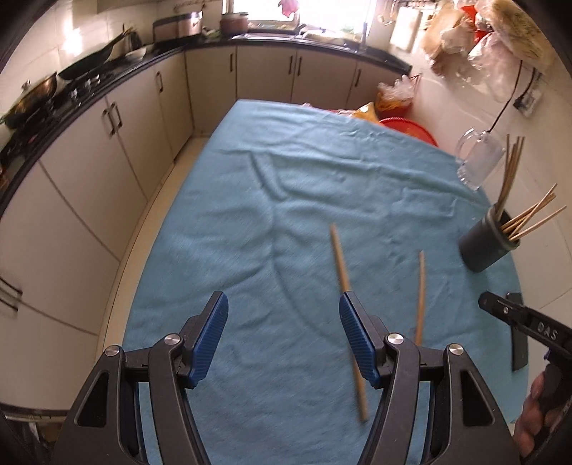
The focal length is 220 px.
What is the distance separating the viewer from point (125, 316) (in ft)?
2.624

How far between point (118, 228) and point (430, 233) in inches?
45.91

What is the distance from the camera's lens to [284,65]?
1037mm

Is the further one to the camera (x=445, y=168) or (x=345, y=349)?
(x=445, y=168)

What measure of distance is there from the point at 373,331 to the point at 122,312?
3.749ft

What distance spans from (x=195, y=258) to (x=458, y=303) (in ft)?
1.207

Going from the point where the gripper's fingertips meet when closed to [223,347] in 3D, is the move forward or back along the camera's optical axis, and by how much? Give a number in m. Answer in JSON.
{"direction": "forward", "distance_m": 0.059}

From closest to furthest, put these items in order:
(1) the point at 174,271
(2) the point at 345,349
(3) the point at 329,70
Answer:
(2) the point at 345,349, (1) the point at 174,271, (3) the point at 329,70

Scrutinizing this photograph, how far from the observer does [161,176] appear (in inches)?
46.78

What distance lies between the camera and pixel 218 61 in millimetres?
1007

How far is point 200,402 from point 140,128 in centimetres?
117.2

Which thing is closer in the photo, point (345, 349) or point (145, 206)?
point (345, 349)

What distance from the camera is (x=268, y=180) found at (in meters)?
0.313

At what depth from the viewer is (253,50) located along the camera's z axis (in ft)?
3.132

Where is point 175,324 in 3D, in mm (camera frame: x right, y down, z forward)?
(-111, 88, 192)

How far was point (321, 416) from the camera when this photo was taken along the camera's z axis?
0.524ft

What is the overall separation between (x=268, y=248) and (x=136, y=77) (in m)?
1.081

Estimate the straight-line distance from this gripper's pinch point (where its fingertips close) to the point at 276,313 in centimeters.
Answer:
9.5

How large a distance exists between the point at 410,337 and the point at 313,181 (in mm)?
256

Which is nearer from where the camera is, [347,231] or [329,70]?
[347,231]

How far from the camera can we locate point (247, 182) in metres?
0.305

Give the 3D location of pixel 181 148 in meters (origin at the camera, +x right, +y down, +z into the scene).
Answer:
(-0.781, -0.679, 1.446)

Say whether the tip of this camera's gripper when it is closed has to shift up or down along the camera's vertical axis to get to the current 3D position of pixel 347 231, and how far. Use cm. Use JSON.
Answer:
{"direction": "up", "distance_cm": 4.4}

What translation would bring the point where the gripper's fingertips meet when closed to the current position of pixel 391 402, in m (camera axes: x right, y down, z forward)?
(0.031, 0.013, -0.086)

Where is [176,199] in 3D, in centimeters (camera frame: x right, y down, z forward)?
(-14.9, -5.4, 27.5)

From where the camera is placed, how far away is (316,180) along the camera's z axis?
32.6 cm

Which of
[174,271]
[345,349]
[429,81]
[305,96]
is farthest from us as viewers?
[305,96]
